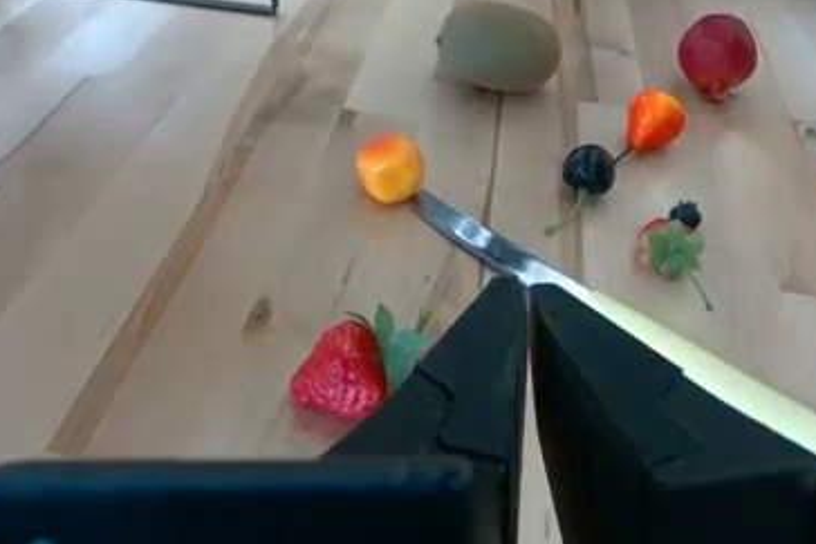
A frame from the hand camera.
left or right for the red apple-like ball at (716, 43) The answer is right.
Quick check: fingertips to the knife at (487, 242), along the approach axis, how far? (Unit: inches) Still 7.7 inches.
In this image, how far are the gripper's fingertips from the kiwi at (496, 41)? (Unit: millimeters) Approximately 316 millimeters.
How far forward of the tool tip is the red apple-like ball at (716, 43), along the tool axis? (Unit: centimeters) About 34.4 centimeters along the axis.
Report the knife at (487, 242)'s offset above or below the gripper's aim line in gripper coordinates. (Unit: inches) Shift 3.1 inches down.
